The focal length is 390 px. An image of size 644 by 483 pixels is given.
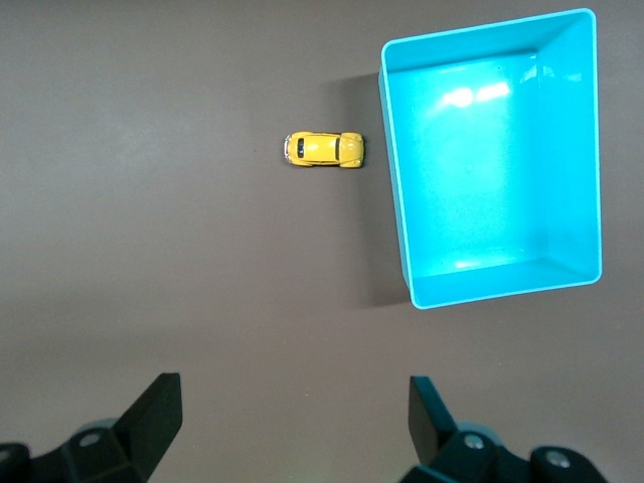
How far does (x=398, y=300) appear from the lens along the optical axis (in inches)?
23.57

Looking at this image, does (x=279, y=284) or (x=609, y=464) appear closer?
(x=279, y=284)

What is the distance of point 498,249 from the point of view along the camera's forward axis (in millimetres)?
586

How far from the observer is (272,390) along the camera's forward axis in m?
0.63

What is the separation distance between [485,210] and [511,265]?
0.09 m

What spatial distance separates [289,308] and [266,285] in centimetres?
5.1

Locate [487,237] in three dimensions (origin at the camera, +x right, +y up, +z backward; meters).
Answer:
(0.245, 0.008, -0.583)

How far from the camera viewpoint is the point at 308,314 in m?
0.60

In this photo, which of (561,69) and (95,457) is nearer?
(95,457)

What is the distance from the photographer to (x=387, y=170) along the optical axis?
563 mm

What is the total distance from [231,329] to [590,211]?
0.52 metres

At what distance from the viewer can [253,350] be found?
2.013 ft

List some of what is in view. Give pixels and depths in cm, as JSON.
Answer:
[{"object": "car", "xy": [324, 148], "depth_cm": 52.6}]

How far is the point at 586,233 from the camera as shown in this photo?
1.647 ft

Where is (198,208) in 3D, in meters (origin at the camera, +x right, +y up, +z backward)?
(-0.185, 0.050, -0.572)

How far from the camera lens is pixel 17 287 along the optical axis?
23.34 inches

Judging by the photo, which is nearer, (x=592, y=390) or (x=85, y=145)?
(x=85, y=145)

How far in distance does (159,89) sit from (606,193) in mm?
663
